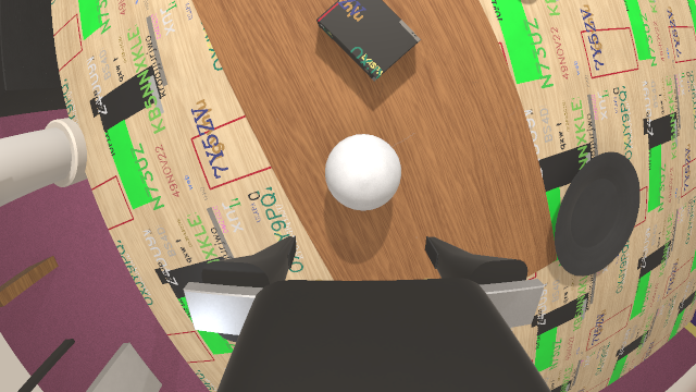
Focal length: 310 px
measured depth of the ball at (362, 172) ... 23.8 centimetres
nearer to lens (the box at (368, 33) / the plate at (597, 215)) ... the box
the spot at (175, 376) vs the spot at (543, 49) farther ... the spot at (175, 376)
